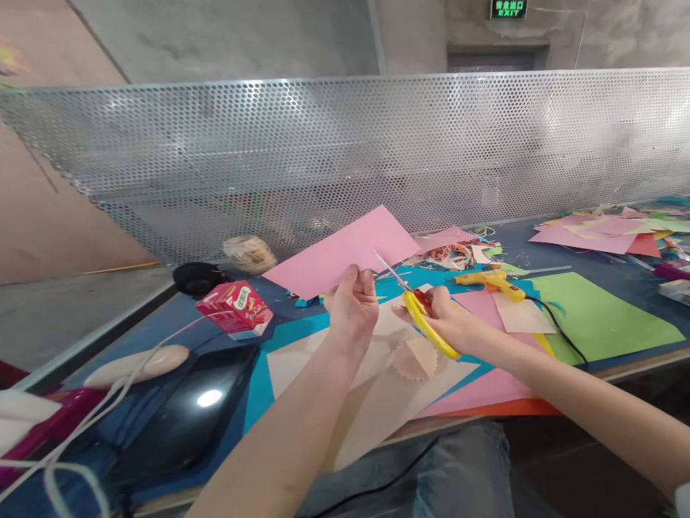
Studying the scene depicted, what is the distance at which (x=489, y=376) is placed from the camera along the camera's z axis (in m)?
0.234

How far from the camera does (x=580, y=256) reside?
1.256 feet

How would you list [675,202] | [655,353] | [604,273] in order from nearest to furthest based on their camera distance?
[655,353] < [604,273] < [675,202]

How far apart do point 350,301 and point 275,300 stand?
292mm

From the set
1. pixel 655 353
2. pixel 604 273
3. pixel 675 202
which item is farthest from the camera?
pixel 675 202

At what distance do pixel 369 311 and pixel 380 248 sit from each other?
4.31 inches

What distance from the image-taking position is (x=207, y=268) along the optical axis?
678 mm

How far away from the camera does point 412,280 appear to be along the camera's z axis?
1.539 ft

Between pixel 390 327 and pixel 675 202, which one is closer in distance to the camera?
pixel 390 327

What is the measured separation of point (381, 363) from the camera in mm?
304

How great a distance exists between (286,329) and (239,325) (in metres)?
0.066

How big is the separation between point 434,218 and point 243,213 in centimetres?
53.0

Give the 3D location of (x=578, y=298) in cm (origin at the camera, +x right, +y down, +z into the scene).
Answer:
(38.8, 9.3, 28.6)

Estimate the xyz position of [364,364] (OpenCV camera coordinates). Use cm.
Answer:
(2.8, 18.5, 31.4)

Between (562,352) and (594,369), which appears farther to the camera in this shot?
(562,352)

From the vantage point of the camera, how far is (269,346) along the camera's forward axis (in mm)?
415

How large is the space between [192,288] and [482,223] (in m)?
0.790

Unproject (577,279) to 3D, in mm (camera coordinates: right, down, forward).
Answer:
(442, 55, 326)

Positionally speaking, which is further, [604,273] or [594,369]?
[604,273]

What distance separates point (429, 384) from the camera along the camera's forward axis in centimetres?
25.6

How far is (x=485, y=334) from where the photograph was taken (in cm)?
19.3

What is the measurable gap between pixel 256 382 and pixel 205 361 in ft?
0.347

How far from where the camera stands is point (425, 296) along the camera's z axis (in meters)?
0.293
